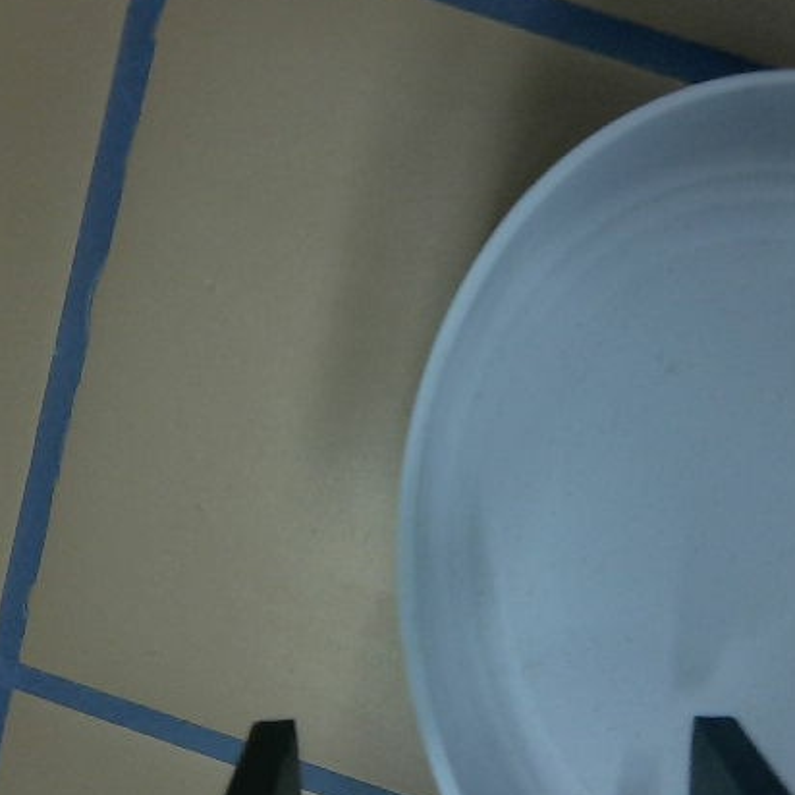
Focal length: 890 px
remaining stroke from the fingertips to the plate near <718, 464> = 5.7 centimeters
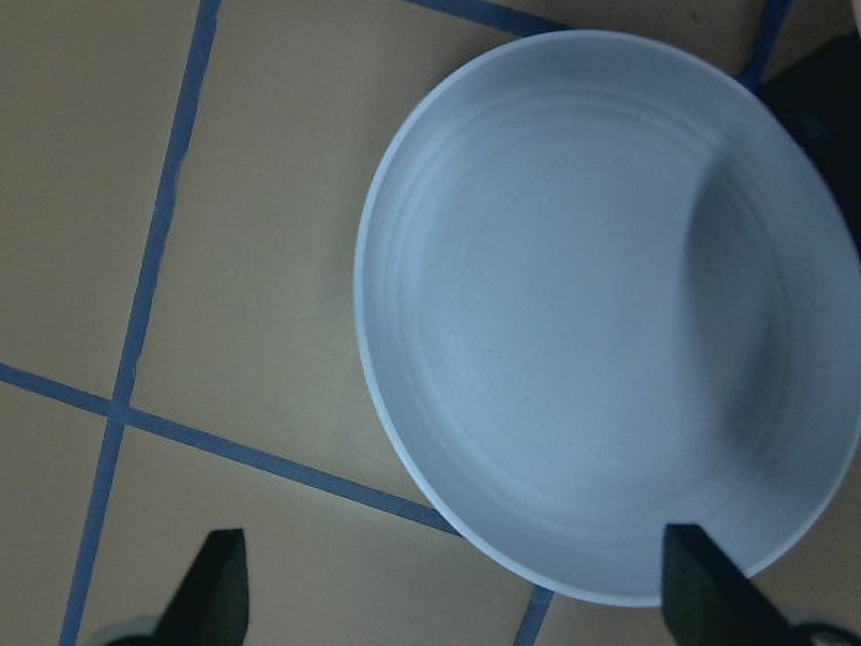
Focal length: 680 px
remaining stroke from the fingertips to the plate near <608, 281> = 13.7 centimeters
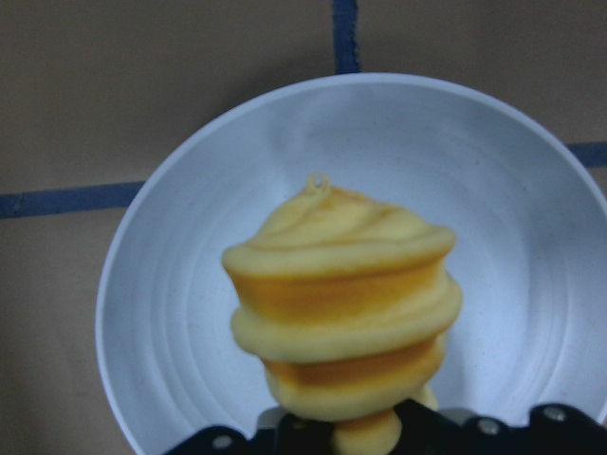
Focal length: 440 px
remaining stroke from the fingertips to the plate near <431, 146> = 1.6 centimeters
